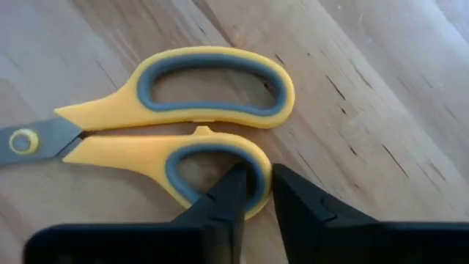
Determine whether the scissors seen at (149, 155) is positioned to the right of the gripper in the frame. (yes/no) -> no
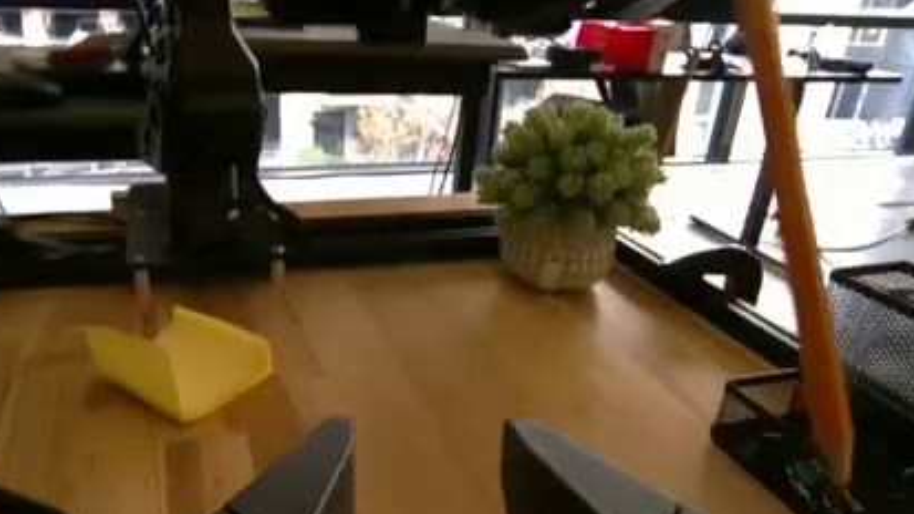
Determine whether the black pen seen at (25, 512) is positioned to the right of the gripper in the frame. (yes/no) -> no
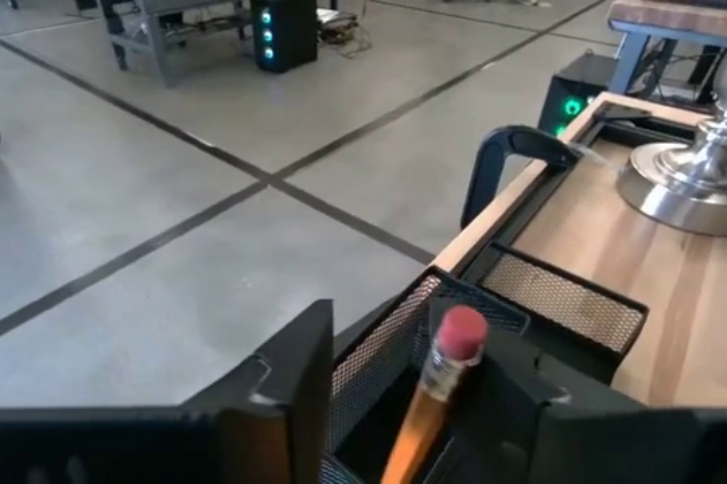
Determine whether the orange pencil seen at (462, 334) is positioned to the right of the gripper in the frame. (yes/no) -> yes
